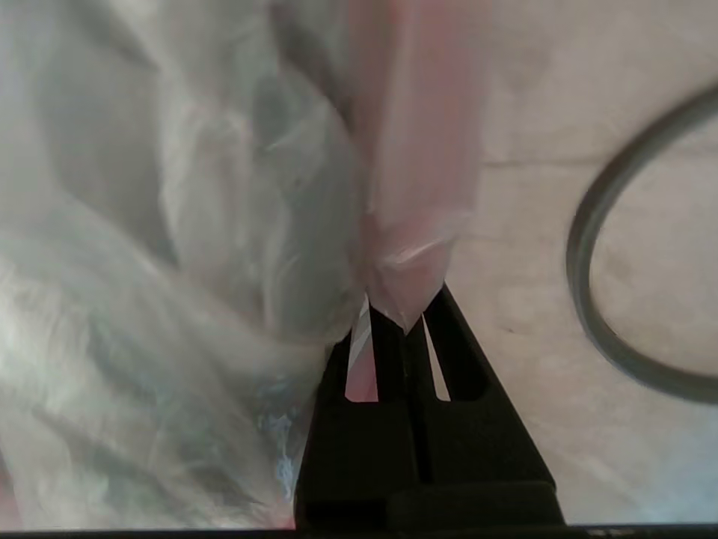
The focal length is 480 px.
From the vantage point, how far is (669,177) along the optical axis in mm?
312

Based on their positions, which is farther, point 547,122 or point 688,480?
point 688,480

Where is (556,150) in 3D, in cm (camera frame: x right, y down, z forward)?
(12.9, -7.9, 31.8)

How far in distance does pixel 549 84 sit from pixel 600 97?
32mm

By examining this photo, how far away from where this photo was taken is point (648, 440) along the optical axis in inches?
17.11

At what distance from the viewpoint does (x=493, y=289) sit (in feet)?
1.267

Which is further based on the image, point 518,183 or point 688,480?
point 688,480

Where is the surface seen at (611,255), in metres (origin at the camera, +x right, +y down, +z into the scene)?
(0.182, -0.010, 0.349)

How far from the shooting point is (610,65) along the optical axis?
0.286 meters

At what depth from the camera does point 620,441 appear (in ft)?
1.454

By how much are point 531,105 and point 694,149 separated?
0.103 meters

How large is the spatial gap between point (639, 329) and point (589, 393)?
0.254ft

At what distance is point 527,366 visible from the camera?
0.422 m

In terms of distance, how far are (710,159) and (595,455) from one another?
0.293 meters

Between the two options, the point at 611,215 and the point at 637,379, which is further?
the point at 637,379

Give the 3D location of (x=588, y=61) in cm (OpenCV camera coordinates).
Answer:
(13.6, -12.4, 28.7)

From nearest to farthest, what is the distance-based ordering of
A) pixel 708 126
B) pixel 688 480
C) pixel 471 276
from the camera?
1. pixel 708 126
2. pixel 471 276
3. pixel 688 480

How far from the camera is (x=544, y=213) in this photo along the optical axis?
344 mm

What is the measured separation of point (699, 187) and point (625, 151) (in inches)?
2.14

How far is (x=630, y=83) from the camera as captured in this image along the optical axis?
0.289 metres

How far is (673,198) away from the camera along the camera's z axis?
1.045 feet

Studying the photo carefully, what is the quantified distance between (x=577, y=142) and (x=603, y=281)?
0.111m

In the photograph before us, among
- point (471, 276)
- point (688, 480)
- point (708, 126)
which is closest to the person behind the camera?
point (708, 126)
